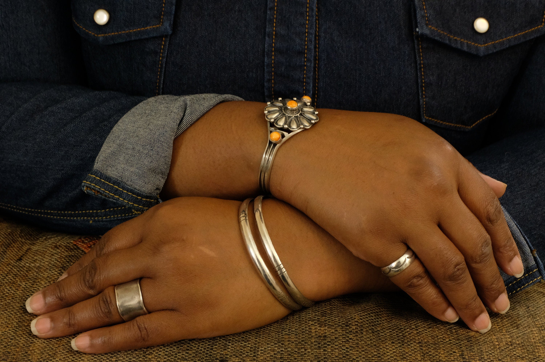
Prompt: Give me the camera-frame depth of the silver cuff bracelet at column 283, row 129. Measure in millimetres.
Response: 318 millimeters

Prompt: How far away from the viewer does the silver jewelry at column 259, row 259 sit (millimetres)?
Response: 287 millimeters

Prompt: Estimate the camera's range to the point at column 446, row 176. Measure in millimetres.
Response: 287 millimeters

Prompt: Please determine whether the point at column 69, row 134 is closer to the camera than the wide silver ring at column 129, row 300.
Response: no

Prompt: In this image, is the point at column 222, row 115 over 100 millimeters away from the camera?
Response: yes

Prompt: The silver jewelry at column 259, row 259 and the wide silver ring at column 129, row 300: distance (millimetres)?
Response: 75 millimeters

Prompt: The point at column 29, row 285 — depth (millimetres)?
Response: 314 millimeters

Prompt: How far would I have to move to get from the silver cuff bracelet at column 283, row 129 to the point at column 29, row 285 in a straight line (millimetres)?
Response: 182 millimeters

